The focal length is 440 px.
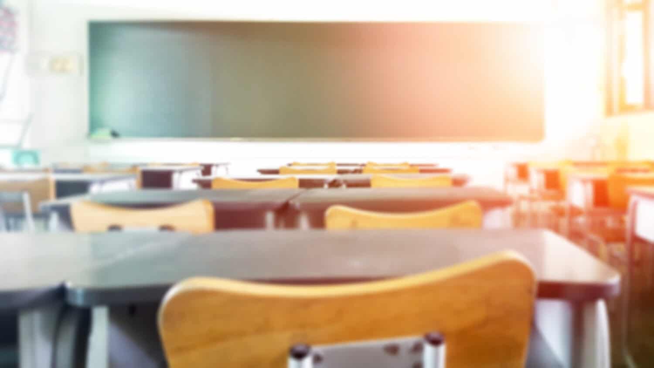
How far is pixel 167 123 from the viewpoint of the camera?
1.39 metres

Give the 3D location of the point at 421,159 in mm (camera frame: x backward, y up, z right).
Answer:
(-1105, 61, 235)

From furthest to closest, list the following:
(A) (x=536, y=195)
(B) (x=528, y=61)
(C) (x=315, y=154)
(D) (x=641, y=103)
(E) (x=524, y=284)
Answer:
(D) (x=641, y=103) > (A) (x=536, y=195) > (B) (x=528, y=61) > (C) (x=315, y=154) > (E) (x=524, y=284)

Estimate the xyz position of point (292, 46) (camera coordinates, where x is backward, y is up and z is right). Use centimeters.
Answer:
(-307, 95, -24)

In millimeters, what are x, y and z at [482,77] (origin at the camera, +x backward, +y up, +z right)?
(-2416, 580, 845)

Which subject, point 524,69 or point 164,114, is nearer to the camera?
point 164,114

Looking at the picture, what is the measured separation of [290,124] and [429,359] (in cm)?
113

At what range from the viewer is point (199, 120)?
1.34 metres

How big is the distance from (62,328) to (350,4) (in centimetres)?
392

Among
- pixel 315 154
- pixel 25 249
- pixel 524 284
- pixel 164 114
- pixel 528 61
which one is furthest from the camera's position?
pixel 528 61

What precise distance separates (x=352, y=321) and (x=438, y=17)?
3893mm

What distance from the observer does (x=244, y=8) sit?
3908 millimetres

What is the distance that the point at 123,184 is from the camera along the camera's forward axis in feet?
4.33

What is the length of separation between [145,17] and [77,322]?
257cm

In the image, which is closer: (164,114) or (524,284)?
(524,284)

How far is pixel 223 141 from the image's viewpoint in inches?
47.3

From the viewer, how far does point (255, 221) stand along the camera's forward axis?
1.33 m

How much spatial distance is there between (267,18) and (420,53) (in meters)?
1.25

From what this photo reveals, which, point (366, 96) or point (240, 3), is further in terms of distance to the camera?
point (240, 3)

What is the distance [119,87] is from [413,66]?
1.41 metres

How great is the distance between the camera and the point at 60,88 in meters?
1.46

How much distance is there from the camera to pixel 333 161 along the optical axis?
978 millimetres

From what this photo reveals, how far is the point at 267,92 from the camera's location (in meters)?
2.12
